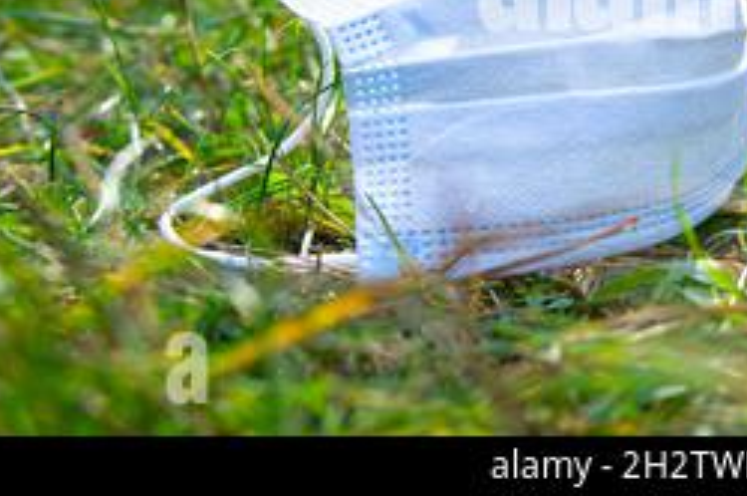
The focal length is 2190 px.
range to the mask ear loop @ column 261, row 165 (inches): 21.4
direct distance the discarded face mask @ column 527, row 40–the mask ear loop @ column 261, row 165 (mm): 86
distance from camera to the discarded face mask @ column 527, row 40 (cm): 50.1
